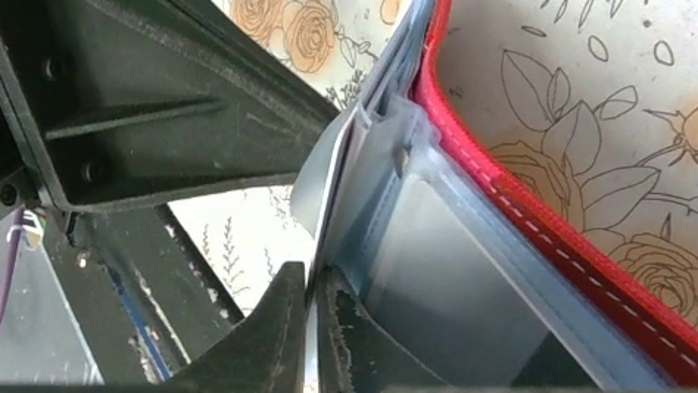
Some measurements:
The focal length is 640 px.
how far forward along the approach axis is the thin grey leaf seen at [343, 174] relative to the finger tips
Estimated 0.3 in.
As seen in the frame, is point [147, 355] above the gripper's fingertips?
No.
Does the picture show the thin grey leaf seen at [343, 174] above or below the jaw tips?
The thin grey leaf seen at [343, 174] appears above the jaw tips in the picture.
